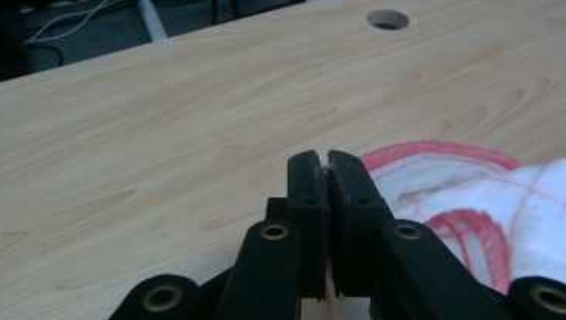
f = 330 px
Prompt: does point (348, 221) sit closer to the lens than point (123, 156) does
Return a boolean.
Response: True

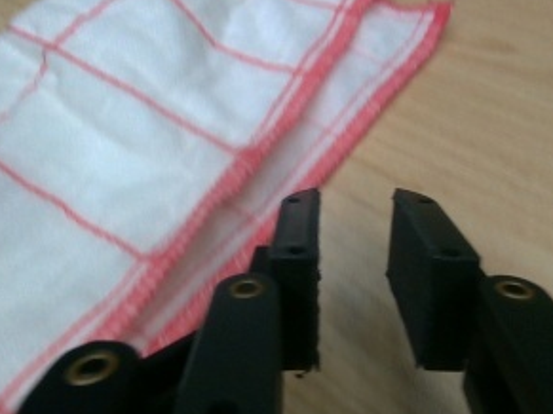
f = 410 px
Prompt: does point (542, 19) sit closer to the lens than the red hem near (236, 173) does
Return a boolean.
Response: False

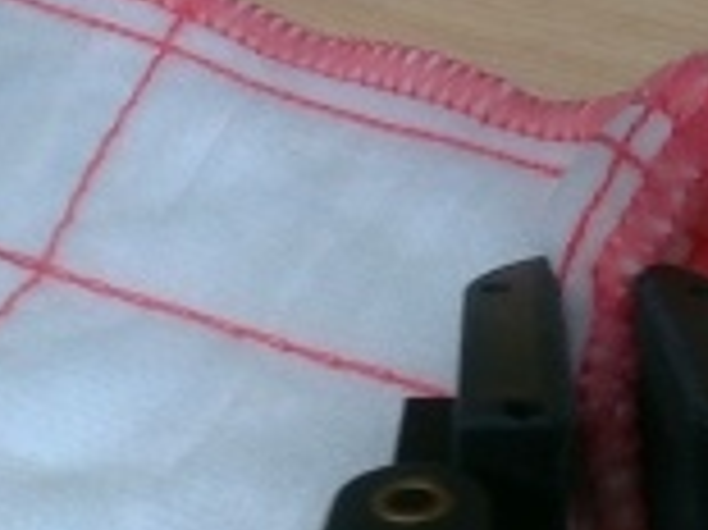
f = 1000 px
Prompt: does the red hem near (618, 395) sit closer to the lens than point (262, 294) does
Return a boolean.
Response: True

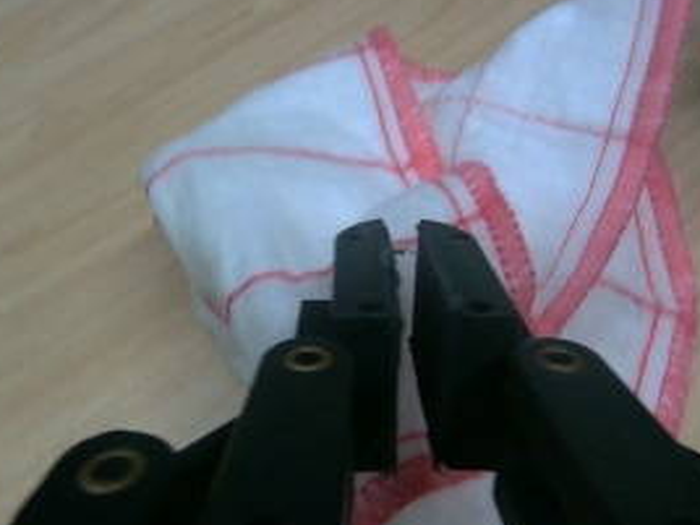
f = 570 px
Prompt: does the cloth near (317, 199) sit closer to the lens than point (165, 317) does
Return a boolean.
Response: True

